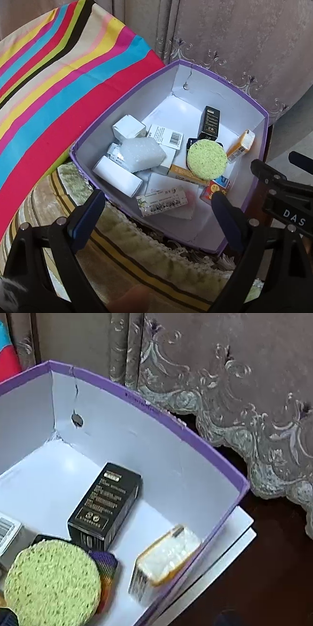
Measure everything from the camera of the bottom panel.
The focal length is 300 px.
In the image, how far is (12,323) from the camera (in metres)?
0.626

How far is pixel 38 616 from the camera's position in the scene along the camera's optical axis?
189mm

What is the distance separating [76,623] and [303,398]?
74.1 centimetres

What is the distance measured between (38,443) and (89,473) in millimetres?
79

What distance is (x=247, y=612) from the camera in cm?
75.2

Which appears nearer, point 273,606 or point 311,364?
point 311,364

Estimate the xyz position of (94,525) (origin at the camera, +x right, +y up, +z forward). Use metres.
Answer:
(-0.055, -0.049, 0.258)

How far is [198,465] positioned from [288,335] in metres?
0.606

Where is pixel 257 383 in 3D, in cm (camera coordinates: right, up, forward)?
(28.4, 25.0, 79.1)

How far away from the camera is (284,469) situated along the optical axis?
848mm

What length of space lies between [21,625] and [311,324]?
0.793m

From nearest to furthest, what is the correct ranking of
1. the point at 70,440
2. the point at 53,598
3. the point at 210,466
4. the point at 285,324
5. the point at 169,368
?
the point at 53,598 < the point at 210,466 < the point at 70,440 < the point at 285,324 < the point at 169,368

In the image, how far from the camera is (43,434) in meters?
0.351

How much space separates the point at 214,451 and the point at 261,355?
0.631 metres

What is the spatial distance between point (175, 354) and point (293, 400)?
385 millimetres

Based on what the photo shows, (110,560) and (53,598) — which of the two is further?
(110,560)

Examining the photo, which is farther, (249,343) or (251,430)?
(251,430)

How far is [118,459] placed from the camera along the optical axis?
0.327m

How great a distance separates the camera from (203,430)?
3.364ft

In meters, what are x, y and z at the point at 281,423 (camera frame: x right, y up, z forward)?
(0.348, 0.141, 0.785)

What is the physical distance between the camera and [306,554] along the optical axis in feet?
2.938

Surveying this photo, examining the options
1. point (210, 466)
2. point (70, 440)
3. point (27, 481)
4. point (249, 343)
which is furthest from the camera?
point (249, 343)

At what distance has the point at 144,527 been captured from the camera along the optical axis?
0.309 metres
